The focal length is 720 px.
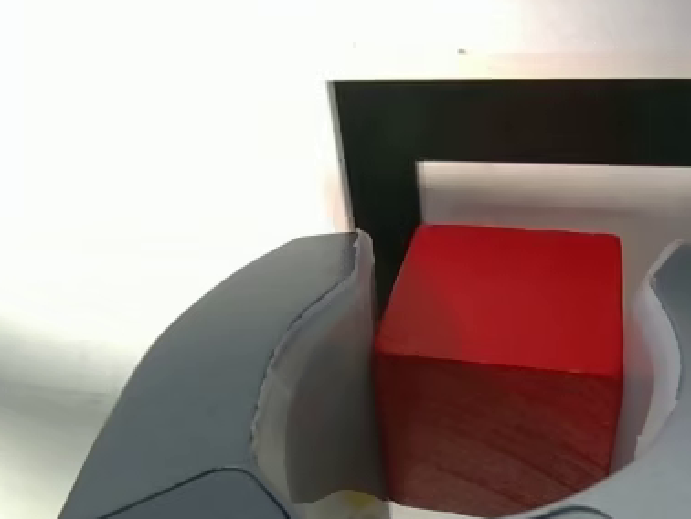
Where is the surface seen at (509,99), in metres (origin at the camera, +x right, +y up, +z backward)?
(0.032, 0.032, -0.143)

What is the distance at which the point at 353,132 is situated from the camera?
0.514ft

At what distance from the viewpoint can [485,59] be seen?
0.457 ft

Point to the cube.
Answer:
(503, 362)

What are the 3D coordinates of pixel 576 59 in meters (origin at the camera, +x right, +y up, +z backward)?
(0.043, 0.037, -0.134)

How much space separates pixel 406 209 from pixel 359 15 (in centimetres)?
4.4

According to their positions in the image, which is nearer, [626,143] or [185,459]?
[185,459]

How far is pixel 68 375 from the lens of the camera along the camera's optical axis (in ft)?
0.790

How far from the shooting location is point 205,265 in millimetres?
193

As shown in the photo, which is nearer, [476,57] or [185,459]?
[185,459]

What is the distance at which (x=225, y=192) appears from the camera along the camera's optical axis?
0.176 meters

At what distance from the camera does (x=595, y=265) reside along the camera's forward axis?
13.5 centimetres

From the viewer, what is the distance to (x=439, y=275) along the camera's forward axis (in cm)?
13.8

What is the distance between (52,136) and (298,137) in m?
0.065

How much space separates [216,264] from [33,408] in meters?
0.118

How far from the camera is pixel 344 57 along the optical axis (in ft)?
0.483

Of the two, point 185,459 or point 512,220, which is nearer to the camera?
point 185,459

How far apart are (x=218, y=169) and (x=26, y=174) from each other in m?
0.057
